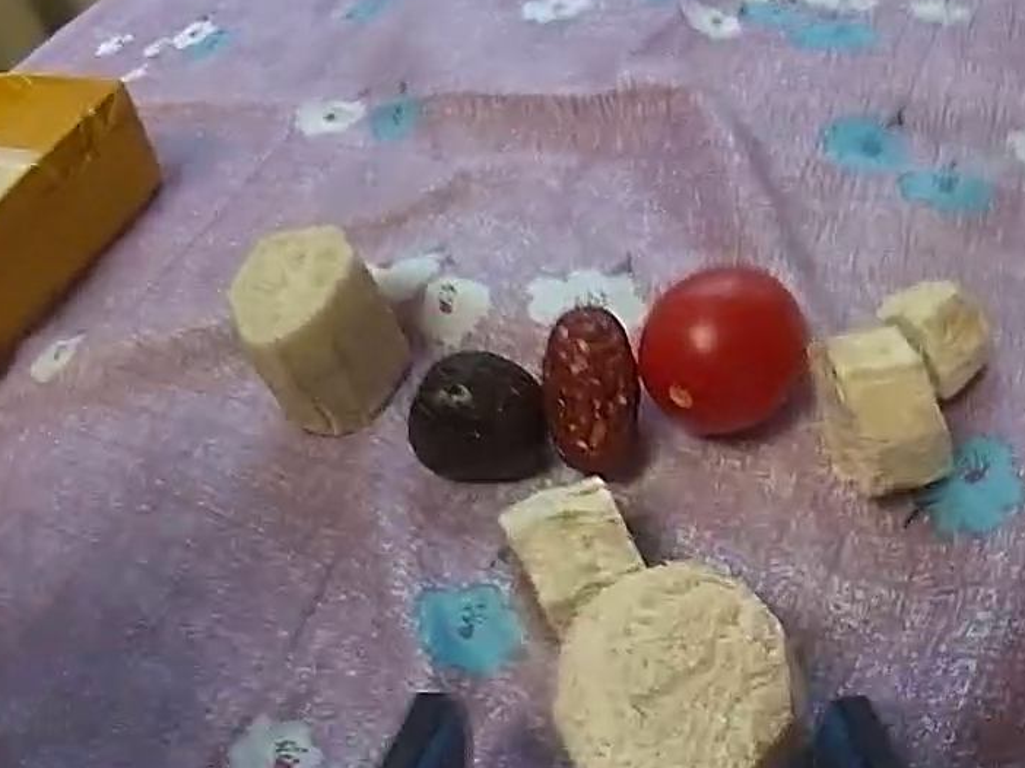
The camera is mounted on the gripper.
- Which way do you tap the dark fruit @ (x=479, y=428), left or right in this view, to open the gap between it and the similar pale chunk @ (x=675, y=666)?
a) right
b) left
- b)
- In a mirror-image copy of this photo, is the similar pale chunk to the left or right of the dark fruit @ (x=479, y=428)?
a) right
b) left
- b)
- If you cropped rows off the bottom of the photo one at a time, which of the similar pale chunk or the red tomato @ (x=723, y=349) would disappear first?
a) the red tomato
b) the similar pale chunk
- b)
